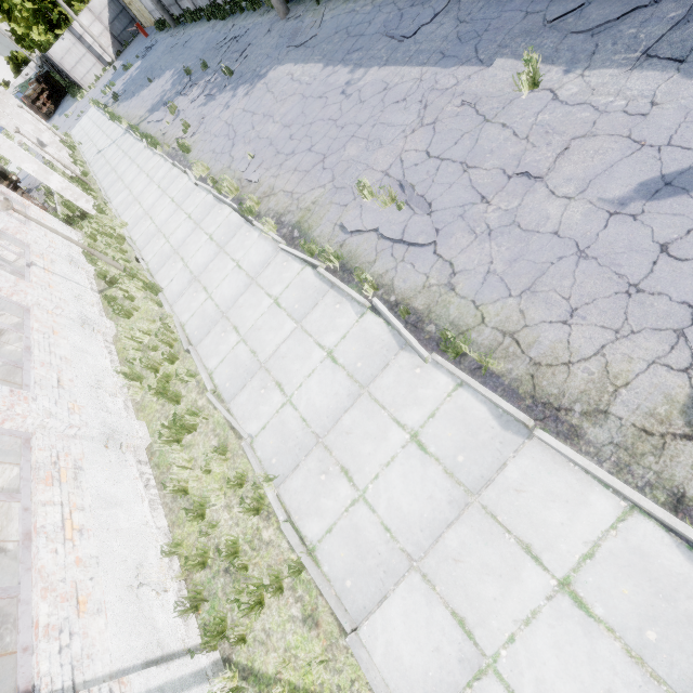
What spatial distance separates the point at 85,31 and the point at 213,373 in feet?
155

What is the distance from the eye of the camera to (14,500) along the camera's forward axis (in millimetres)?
4609

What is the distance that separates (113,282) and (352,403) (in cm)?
994

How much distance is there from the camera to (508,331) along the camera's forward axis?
4.45m

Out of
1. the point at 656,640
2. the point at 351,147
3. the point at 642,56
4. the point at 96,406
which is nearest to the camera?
the point at 656,640

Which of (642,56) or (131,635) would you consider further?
(642,56)

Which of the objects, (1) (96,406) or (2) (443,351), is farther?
(1) (96,406)

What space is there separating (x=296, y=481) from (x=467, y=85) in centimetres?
801

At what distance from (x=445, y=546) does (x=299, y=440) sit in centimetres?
248

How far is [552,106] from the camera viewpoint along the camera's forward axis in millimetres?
5602

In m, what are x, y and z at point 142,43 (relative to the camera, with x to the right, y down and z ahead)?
(-18.36, -27.23, 31.17)

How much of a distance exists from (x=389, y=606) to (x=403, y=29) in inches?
485

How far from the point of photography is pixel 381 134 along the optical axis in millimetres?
7574

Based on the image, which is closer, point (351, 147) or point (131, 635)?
point (131, 635)

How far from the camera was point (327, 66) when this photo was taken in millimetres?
10344

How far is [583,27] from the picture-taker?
5.88 m

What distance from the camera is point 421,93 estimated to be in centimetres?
748

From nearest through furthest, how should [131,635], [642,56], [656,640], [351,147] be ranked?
[656,640] → [131,635] → [642,56] → [351,147]

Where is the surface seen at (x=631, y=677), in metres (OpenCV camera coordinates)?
(2.31, 2.68, 2.80)

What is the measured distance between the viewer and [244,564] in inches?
190

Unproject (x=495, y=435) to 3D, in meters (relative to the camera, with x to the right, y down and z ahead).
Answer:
(1.73, 1.04, 4.02)

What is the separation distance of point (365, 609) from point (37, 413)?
18.9ft

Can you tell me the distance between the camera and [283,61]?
1232cm
